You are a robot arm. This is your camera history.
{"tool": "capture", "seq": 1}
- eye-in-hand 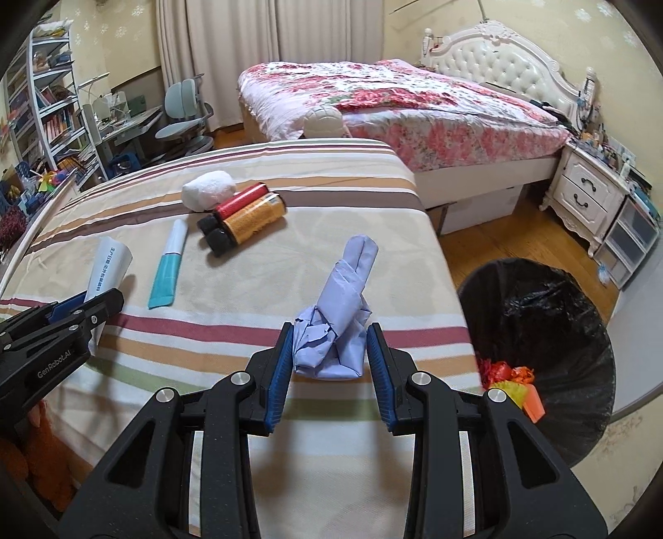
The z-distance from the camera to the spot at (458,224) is 1105 millimetres.
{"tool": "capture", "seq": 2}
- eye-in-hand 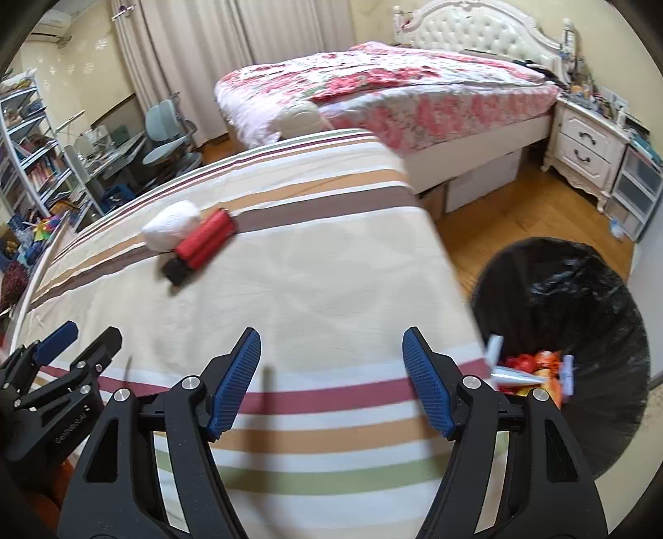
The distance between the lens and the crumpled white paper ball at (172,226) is 179 millimetres.
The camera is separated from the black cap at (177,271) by 164 millimetres.
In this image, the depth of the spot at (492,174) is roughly 1007 millimetres.
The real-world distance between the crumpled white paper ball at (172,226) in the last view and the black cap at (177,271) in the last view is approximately 43 millimetres.
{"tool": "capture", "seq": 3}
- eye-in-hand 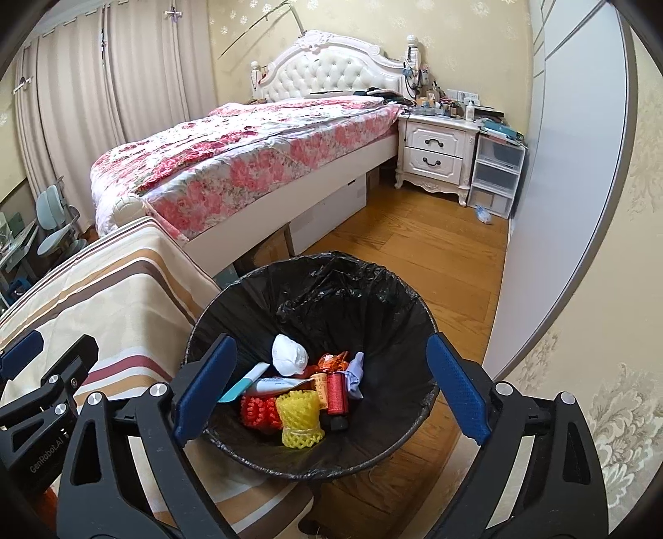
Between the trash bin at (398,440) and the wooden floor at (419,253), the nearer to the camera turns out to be the trash bin.
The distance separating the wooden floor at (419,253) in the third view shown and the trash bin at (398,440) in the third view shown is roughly 1114 millimetres.
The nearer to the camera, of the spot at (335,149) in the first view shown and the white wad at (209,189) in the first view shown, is the white wad at (209,189) in the first view shown.
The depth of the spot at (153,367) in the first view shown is 124 millimetres.
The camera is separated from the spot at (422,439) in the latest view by 579 millimetres.
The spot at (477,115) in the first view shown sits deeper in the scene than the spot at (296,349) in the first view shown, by 569 millimetres.
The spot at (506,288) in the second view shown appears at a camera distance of 224 millimetres.
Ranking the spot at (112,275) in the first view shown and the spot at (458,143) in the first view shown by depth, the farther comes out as the spot at (458,143) in the first view shown.
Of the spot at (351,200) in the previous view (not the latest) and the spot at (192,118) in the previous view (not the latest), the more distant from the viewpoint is the spot at (192,118) in the previous view (not the latest).
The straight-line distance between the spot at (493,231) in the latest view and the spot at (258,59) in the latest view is 2895 millimetres.
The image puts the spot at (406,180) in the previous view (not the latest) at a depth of 219 millimetres.
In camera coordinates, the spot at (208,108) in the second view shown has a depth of 2024 millimetres.
